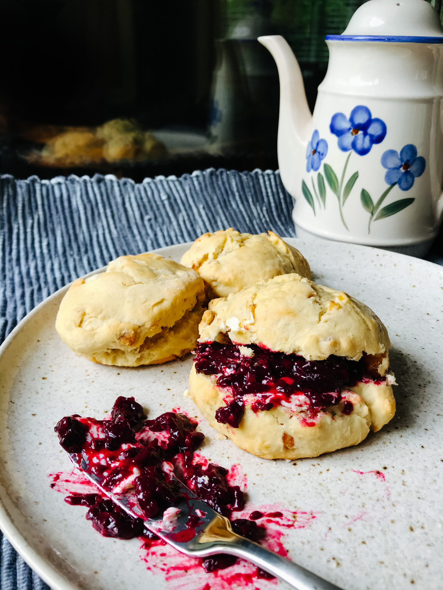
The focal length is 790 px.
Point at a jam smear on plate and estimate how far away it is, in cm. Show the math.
Location: (148, 472)
Endpoints: (58, 423), (261, 532)
Apparent size = √((261 - 58)² + (532 - 423)²) = 230 px
Actual size ≈ 7.9 cm
Depth = focal length · actual size / apparent size = 790 · 7.9 / 230 = 27.1 cm
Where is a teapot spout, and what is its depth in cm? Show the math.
Location: (289, 114)
Endpoints: (280, 35), (296, 194)
Apparent size = √((296 - 280)² + (194 - 35)²) = 160 px
Actual size ≈ 8.6 cm
Depth = focal length · actual size / apparent size = 790 · 8.6 / 160 = 42.5 cm
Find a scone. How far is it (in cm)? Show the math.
Location: (292, 369)
Endpoints: (196, 355), (393, 382)
Apparent size = √((393 - 196)² + (382 - 355)²) = 199 px
Actual size ≈ 7.1 cm
Depth = focal length · actual size / apparent size = 790 · 7.1 / 199 = 28.2 cm
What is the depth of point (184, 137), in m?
0.510
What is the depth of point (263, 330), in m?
0.283
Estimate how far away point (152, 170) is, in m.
0.526
